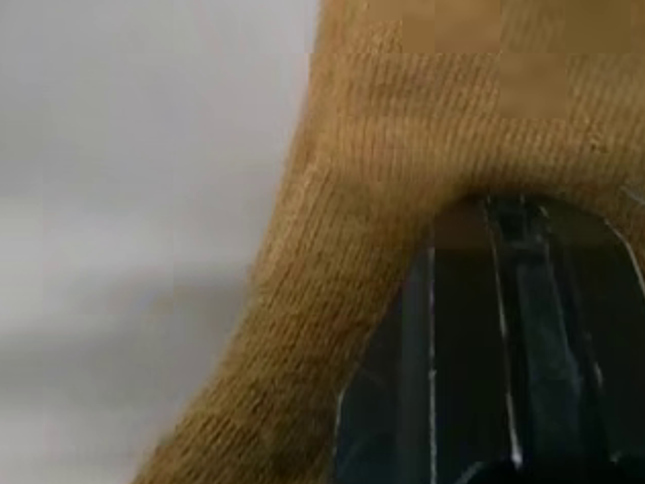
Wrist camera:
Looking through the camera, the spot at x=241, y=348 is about 87 mm away.
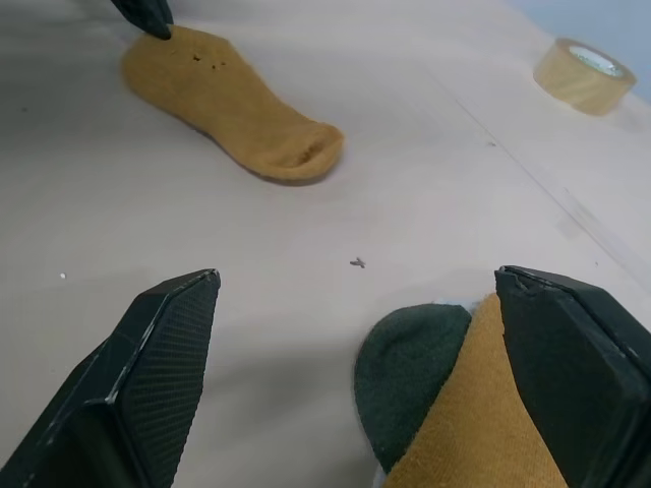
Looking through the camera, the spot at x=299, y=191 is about 241 mm away.
